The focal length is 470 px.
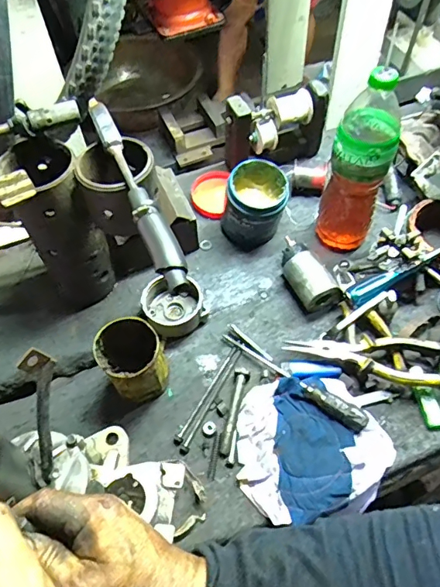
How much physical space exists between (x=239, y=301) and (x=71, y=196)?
27.6cm

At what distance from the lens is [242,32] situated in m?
1.484

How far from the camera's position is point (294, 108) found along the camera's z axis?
728 millimetres

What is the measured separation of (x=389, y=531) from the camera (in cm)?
32.9

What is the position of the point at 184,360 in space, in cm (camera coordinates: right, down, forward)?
(-4.8, 9.1, 63.7)

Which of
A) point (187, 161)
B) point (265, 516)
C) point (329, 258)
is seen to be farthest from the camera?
point (187, 161)

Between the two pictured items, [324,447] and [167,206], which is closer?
[324,447]

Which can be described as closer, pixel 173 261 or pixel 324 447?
pixel 173 261

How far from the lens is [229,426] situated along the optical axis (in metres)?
0.590

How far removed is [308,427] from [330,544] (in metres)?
0.253

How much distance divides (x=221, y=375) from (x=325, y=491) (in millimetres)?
186

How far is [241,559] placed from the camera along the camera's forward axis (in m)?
0.317

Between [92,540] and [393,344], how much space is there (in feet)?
1.466

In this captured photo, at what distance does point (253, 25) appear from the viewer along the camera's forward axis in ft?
4.732

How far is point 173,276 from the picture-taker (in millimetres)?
442

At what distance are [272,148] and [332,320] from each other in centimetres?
28.4

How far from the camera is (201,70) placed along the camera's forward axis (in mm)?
1657

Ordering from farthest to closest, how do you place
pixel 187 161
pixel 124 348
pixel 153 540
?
pixel 187 161 > pixel 124 348 > pixel 153 540

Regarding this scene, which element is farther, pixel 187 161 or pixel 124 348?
pixel 187 161

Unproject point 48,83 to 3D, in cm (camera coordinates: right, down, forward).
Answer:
(-25.2, -30.9, 69.0)

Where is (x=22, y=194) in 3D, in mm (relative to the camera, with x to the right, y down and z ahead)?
(-136, -68, 325)

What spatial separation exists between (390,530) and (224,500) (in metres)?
0.258

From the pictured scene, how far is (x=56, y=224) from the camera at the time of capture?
1.796 ft
